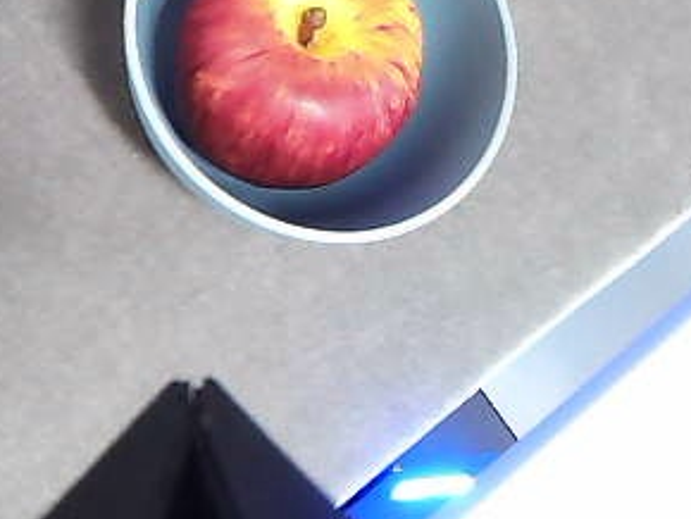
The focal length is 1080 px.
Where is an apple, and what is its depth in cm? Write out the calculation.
Position in the image: (299, 34)
Edges: (179, 61), (420, 61)
Size in the image = 420 − 179 = 241 px
Real size ≈ 6.9 cm
Depth = focal length × real size / size in the image = 1080 × 6.9 / 241 = 30.9 cm
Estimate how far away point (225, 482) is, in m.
0.102
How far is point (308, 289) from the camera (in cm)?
35.5
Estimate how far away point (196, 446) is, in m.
0.112
